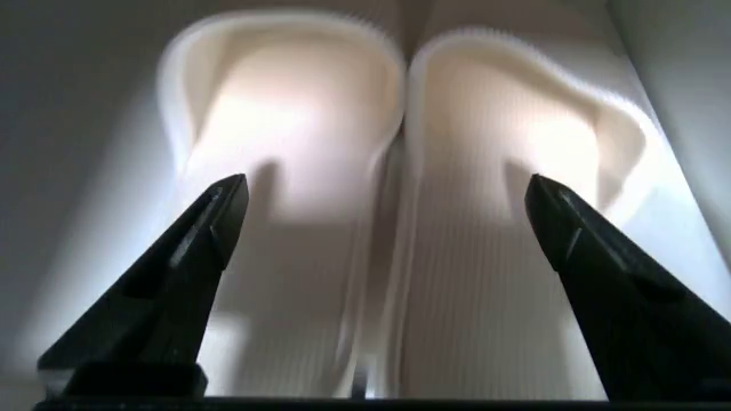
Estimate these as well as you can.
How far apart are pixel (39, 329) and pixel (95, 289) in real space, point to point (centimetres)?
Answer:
2.7 centimetres.
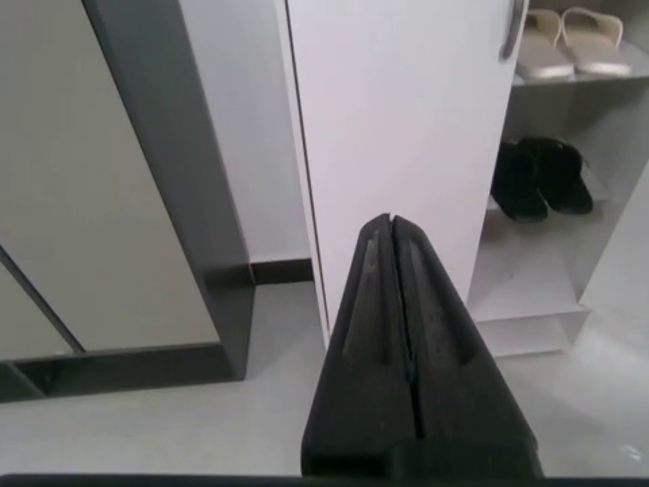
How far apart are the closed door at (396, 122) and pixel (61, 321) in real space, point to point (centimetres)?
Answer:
66.0 centimetres.
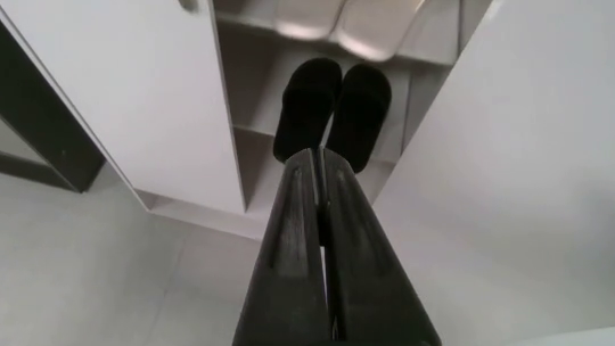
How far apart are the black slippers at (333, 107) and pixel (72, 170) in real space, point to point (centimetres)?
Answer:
69.3 centimetres.
